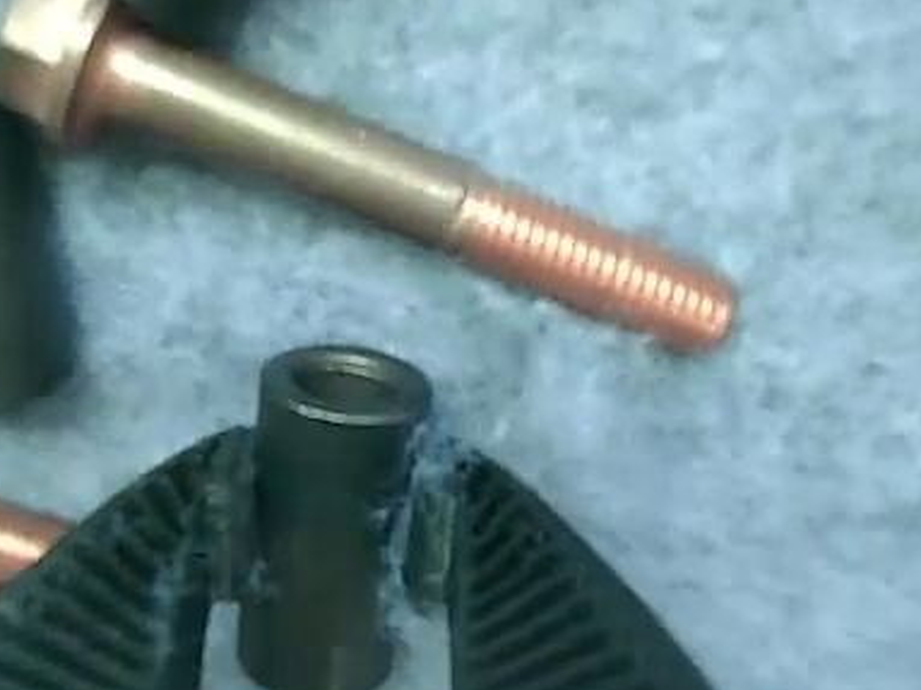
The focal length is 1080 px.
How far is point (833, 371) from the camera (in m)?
0.112
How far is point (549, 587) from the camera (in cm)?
9.9
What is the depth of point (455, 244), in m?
0.105
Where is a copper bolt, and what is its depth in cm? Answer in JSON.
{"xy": [70, 63], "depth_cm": 9.5}
